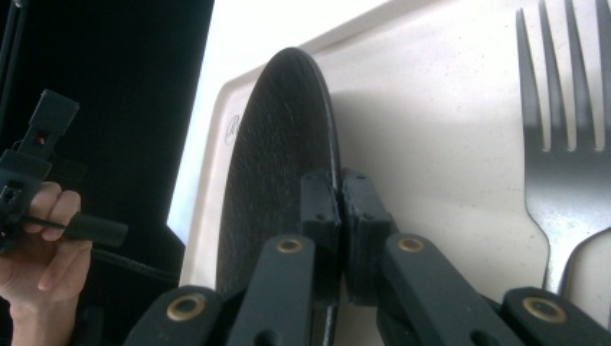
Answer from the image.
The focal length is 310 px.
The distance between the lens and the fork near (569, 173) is 9.0 cm.
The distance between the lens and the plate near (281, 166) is 18.3 cm.
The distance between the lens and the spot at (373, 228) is 7.7 cm.
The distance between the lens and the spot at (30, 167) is 19.5 cm.
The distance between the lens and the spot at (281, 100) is 18.7 cm.
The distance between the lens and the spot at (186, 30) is 102.3 cm.
